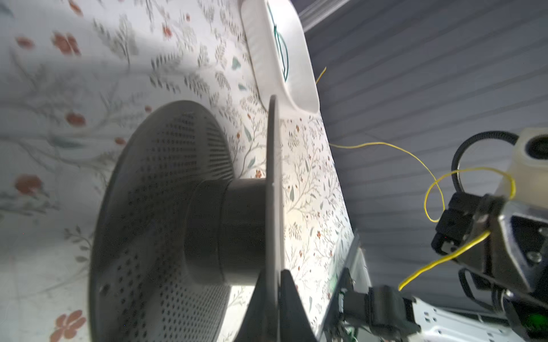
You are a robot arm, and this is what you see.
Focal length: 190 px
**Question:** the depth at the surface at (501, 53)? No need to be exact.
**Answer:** 462 mm

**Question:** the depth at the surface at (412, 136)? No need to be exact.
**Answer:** 585 mm

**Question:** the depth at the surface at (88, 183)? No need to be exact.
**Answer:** 153 mm

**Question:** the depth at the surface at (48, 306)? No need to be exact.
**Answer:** 126 mm

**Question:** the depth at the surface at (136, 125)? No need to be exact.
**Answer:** 188 mm

